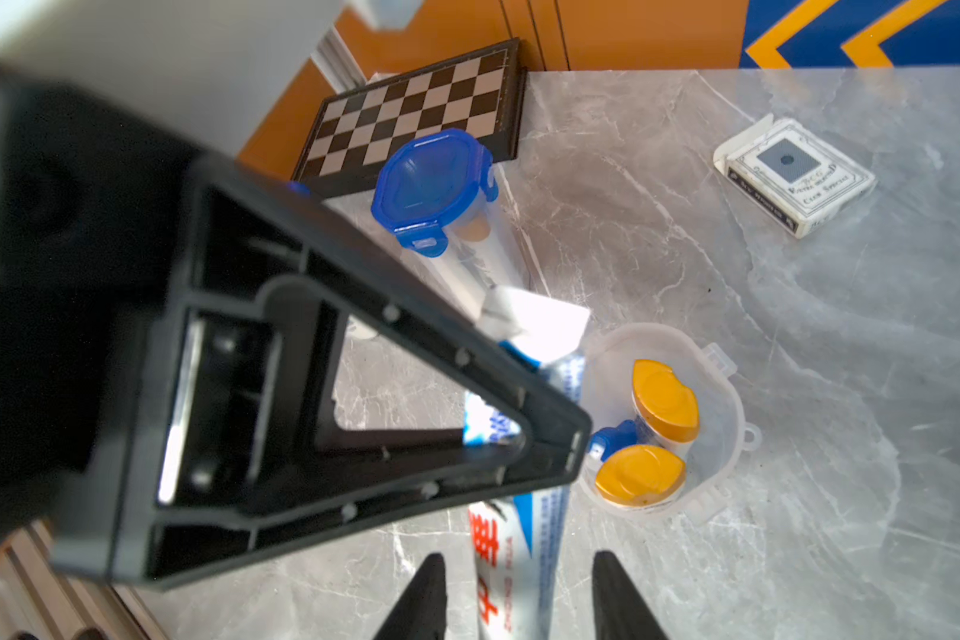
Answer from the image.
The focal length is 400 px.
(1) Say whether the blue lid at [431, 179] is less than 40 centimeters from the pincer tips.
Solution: yes
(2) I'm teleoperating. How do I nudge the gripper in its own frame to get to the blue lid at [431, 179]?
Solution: left by 6.4 centimeters, then up by 6.1 centimeters, then forward by 23.3 centimeters
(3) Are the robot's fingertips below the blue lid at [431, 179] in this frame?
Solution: yes
